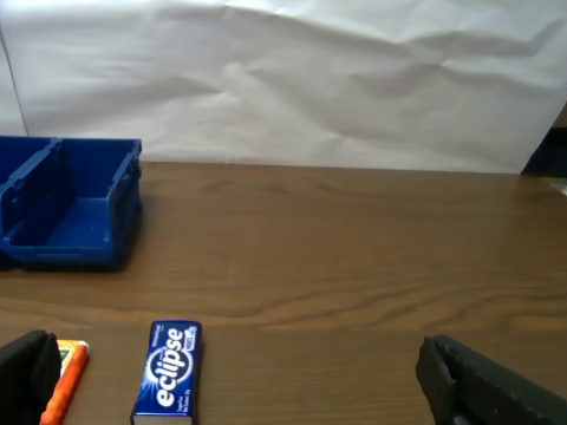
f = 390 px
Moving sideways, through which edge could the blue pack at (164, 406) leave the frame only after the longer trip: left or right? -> Right.
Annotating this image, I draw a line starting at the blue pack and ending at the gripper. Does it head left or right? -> Right.
